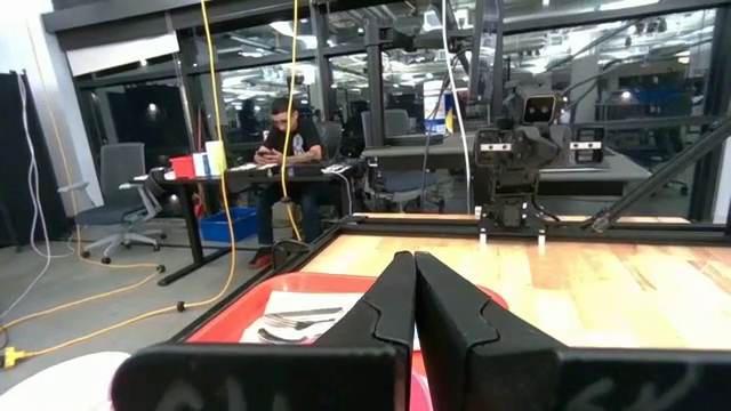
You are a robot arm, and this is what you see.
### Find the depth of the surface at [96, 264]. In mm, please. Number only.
2906

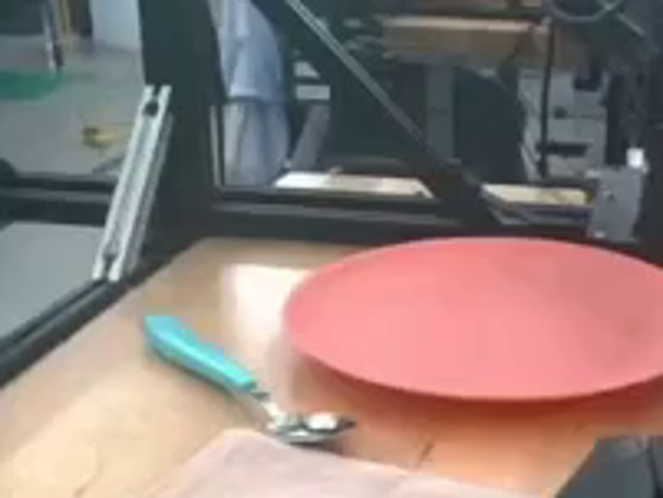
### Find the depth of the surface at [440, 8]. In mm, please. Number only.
1996

